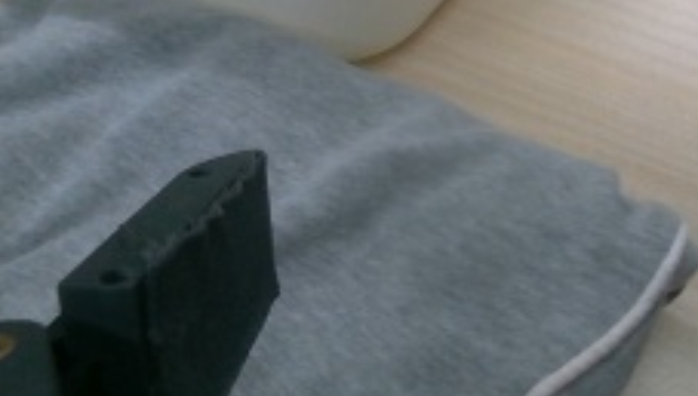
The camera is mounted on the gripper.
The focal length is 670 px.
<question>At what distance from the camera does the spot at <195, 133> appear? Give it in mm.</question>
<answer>181mm.</answer>
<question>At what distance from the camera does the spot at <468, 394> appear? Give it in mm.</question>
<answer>135mm.</answer>
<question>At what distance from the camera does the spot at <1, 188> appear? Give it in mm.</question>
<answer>183mm.</answer>
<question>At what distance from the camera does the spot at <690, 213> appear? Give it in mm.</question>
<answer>160mm.</answer>
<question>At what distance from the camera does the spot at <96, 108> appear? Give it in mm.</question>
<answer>191mm.</answer>
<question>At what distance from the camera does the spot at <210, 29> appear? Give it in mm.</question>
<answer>197mm.</answer>
